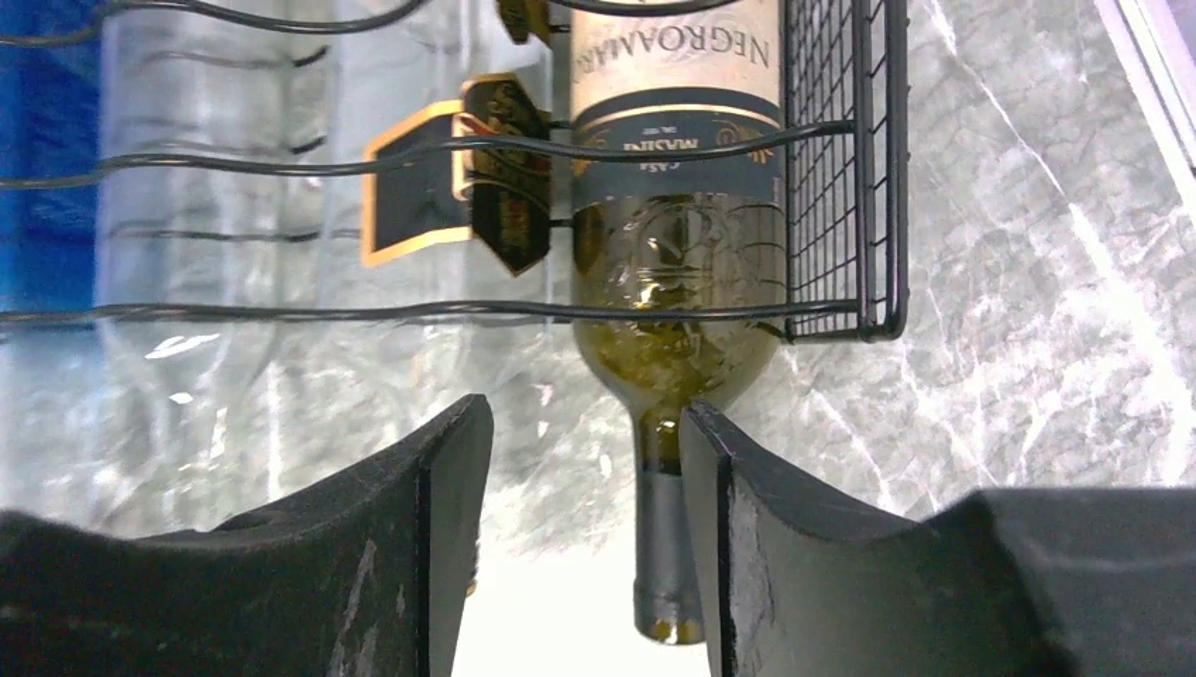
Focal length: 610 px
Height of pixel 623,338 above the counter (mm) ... 69
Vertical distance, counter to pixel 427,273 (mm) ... 81
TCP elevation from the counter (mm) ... 118
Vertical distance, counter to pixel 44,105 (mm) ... 52
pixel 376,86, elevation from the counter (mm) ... 77
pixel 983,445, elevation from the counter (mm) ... 0
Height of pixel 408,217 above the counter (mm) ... 83
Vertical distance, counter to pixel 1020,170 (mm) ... 0
